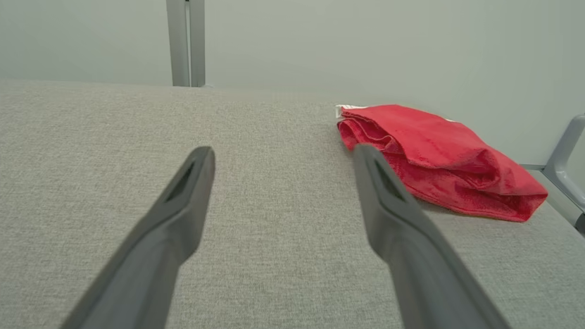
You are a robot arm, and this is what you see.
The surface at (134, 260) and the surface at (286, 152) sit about 28.7 cm from each other.
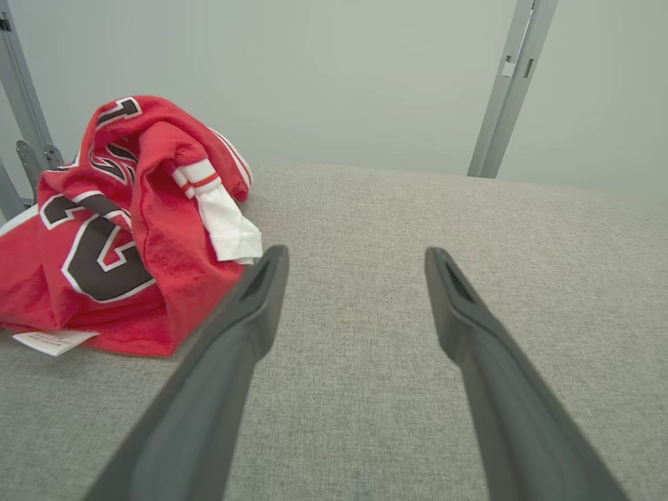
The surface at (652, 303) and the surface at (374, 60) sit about 59.0 cm from each other.
